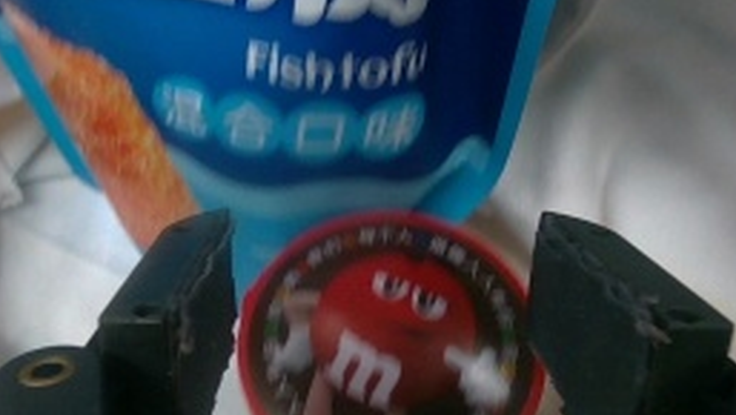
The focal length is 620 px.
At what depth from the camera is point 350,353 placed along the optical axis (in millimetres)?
126

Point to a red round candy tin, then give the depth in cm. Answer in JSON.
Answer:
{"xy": [390, 367], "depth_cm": 12.4}

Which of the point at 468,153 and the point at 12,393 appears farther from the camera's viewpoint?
the point at 468,153

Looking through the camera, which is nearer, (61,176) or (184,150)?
(184,150)

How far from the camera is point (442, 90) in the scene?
0.13m

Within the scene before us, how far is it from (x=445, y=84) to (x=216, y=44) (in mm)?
47

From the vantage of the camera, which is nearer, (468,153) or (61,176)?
(468,153)

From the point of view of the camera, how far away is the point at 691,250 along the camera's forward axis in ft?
0.49

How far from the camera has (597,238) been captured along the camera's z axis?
0.299ft

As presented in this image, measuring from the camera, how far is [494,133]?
5.87 inches

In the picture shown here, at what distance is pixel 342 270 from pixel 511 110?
0.05m

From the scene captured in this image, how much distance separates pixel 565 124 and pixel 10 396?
0.487 ft

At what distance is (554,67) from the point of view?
7.02 inches

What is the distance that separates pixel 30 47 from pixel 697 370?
0.518ft

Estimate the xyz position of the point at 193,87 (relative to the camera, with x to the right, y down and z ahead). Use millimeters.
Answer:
(-36, -25, 128)

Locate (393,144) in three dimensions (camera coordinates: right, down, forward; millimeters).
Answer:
(5, -14, 137)

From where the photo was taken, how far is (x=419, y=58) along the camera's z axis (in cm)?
12.4

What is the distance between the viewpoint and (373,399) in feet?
0.40
